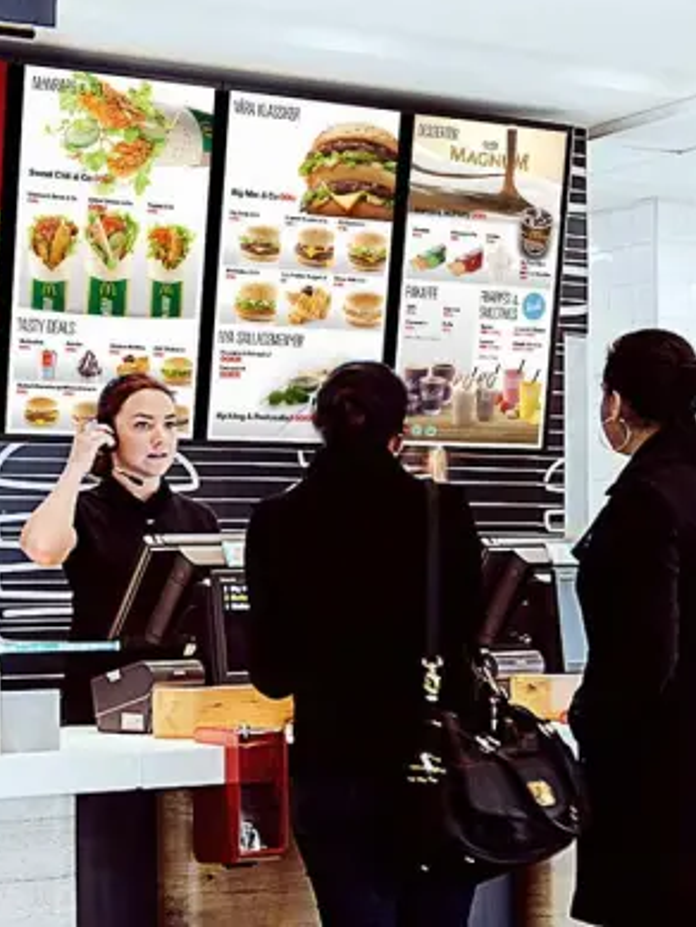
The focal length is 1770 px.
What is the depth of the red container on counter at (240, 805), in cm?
340.8
